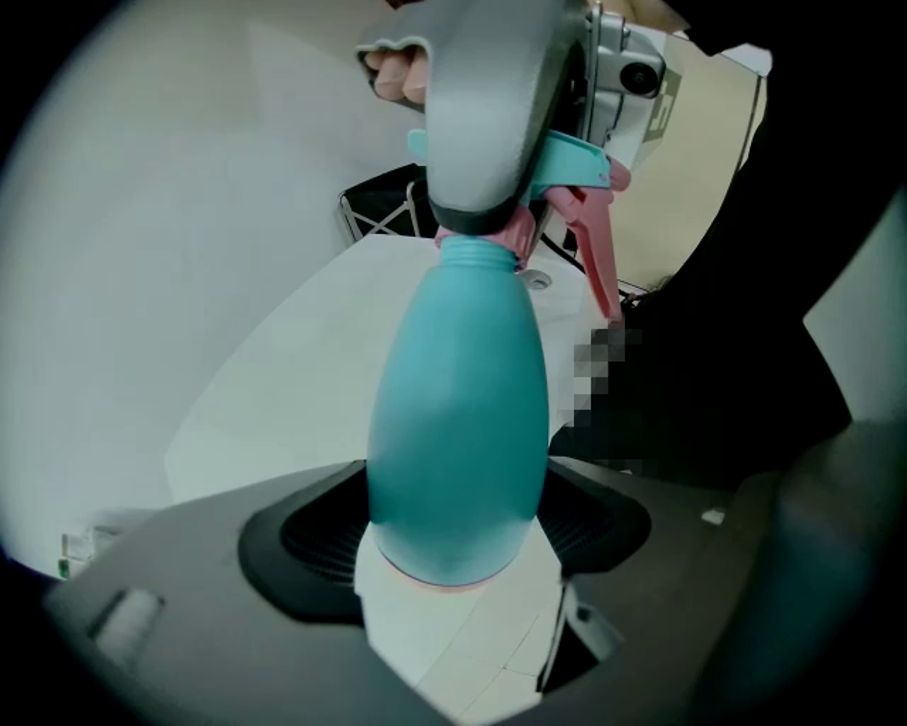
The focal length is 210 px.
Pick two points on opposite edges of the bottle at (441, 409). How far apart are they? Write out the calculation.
Actual span ≈ 5.5 cm
Edges: (376, 406), (547, 416)
Span in pixels = sqrt((547 - 376)^2 + (416 - 406)^2) = 171 px
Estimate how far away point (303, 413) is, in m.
0.262
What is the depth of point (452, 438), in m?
0.058
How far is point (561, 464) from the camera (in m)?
0.069
